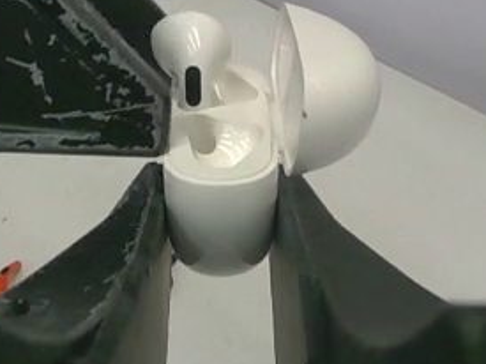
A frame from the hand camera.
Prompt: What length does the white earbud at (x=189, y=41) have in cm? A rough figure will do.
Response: 2

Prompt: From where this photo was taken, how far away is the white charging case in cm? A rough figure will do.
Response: 12

